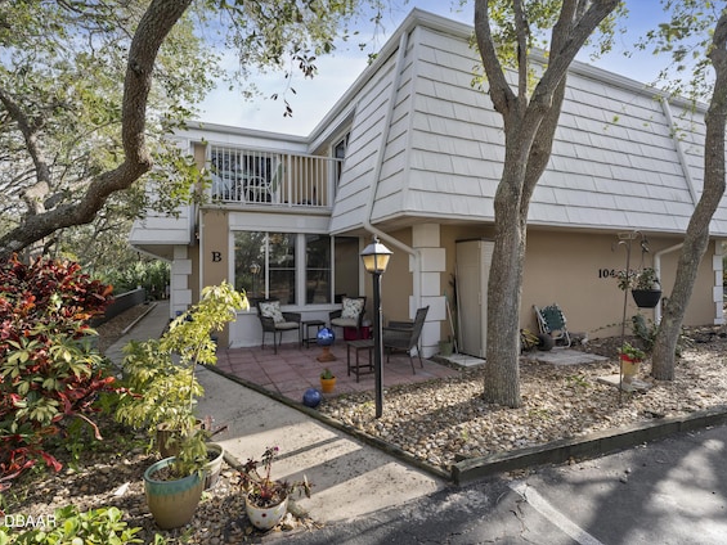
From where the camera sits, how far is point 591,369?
586 centimetres

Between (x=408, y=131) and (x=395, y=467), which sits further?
(x=408, y=131)

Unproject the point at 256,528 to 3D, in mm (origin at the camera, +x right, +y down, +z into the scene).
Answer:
(-686, 1646, 2360)

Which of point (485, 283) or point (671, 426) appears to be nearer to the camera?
point (671, 426)

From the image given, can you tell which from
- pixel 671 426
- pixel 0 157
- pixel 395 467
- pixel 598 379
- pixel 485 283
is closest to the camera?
pixel 395 467

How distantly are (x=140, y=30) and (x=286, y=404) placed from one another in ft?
12.9

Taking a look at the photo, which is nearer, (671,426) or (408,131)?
(671,426)

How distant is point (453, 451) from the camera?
3.29m

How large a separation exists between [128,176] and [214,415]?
2.79 m

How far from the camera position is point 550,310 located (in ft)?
24.1

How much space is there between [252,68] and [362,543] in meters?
5.35

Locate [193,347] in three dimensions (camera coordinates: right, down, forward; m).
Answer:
(-1.33, 0.59, 2.87)

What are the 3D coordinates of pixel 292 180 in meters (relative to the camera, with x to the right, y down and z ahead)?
(-1.61, -2.09, 8.33)

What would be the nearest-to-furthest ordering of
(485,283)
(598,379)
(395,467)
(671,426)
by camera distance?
1. (395,467)
2. (671,426)
3. (598,379)
4. (485,283)

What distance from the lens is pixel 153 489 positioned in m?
2.28

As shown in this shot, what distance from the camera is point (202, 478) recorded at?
2.46 meters

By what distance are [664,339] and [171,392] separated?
630cm

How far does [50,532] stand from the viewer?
1.63m

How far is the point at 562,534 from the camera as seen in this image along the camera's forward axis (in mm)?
2391

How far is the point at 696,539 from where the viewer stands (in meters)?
2.37

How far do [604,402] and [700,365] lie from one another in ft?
10.5

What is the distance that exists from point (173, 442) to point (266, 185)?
20.3ft

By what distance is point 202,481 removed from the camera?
246 cm
